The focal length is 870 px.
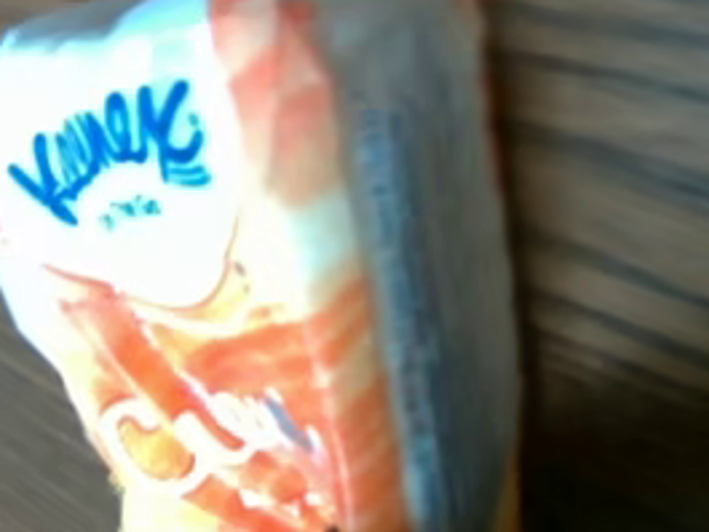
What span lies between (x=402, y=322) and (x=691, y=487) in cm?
3.8

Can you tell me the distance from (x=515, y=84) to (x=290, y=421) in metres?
0.037

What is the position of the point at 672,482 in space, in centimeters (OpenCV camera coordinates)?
(3.2, 2.1, 8.4)

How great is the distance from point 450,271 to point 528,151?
1.8 cm

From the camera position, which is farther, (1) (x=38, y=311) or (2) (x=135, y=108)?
(1) (x=38, y=311)

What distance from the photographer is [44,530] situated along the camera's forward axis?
168mm

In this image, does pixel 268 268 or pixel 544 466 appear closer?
pixel 268 268

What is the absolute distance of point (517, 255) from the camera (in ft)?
0.282

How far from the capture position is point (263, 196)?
0.064m

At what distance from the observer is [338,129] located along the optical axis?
6.1 centimetres

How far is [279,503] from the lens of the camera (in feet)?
0.278

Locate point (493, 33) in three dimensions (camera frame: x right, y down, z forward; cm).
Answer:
(1.3, -2.1, 7.9)

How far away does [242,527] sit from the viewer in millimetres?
90

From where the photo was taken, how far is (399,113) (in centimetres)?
6.5

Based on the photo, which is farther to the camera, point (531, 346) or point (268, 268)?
point (531, 346)

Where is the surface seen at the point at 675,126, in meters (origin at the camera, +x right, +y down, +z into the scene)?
(0.027, -0.012, 0.072)

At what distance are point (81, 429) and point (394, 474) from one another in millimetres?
94

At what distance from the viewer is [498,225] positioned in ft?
0.274

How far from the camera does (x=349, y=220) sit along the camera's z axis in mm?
63

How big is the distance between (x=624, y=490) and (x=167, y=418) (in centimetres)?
4.7
